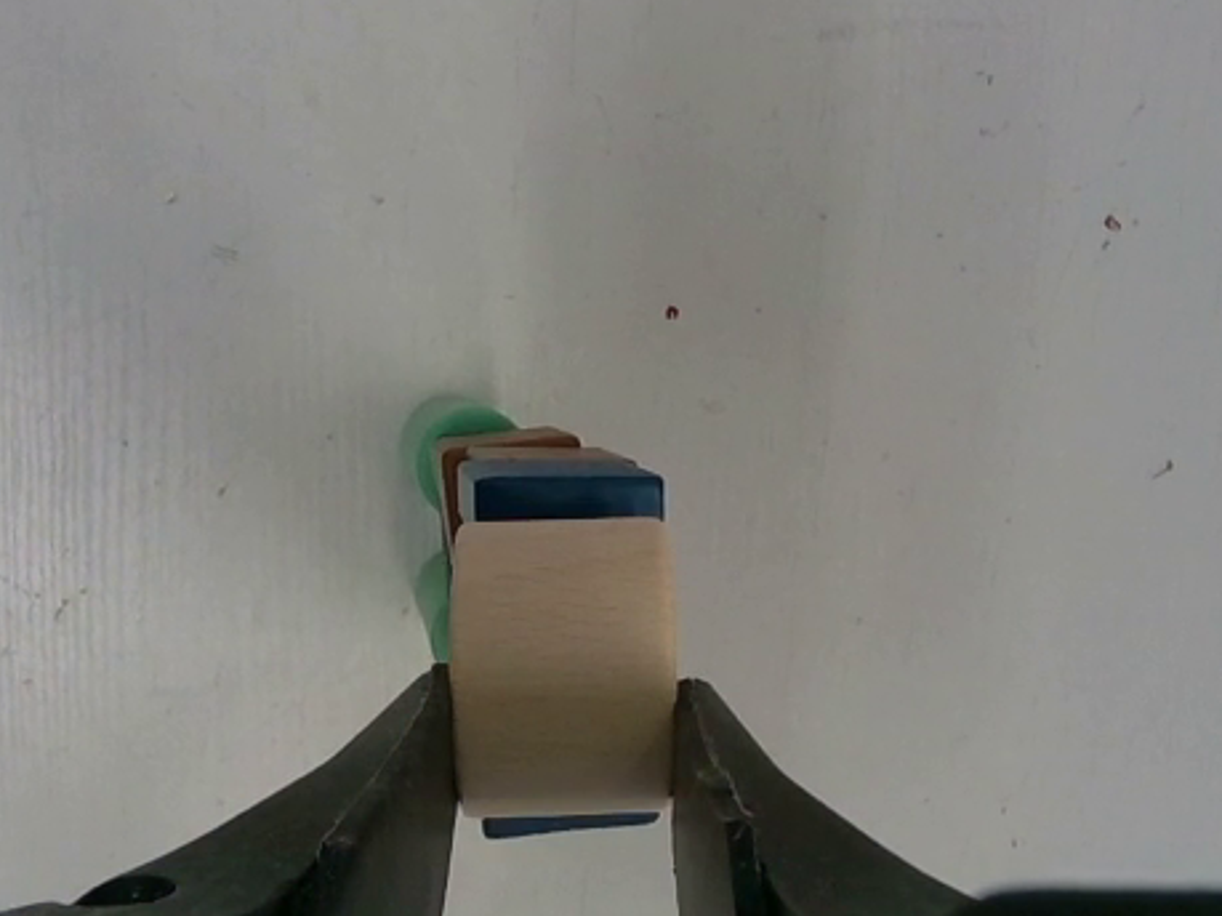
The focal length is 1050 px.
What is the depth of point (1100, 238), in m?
0.357
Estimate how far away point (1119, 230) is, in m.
0.358
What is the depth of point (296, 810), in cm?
9.4
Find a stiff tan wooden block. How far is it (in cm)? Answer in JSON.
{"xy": [563, 603], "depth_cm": 13.7}
